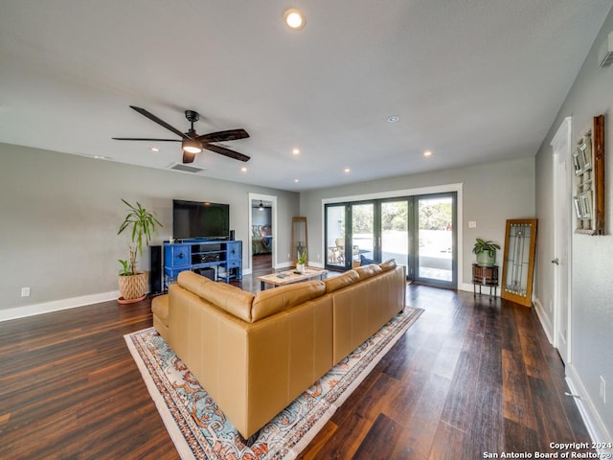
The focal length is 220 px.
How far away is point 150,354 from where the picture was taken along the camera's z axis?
2.25 metres

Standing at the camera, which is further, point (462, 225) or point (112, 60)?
point (462, 225)

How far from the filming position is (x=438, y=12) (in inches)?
48.3

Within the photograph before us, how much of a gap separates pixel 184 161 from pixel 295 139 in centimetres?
147

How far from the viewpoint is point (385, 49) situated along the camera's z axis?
1482mm

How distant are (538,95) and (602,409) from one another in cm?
247

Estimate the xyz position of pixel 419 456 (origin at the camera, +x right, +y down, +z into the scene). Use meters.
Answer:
(0.64, 1.29, 1.24)

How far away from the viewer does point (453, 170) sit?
4.54 metres

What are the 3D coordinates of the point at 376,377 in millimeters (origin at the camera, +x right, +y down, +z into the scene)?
(619, 1294, 1918)

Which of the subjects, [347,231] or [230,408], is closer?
[230,408]

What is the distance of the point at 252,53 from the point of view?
4.97 feet

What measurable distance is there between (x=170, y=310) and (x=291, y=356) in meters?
1.46

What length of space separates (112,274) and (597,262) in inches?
241

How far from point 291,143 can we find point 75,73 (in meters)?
2.16

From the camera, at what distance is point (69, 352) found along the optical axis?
2301mm

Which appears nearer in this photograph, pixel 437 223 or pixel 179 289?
pixel 179 289

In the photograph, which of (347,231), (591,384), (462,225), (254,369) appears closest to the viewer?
(254,369)

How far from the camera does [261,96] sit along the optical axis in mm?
2021

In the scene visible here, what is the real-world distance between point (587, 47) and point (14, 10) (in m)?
3.54

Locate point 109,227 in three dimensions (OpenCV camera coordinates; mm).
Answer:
(-3643, -44, 4035)

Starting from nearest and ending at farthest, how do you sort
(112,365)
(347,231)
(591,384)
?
(591,384) < (112,365) < (347,231)

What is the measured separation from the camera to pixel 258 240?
9844mm

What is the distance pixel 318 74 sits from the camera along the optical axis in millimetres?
1724
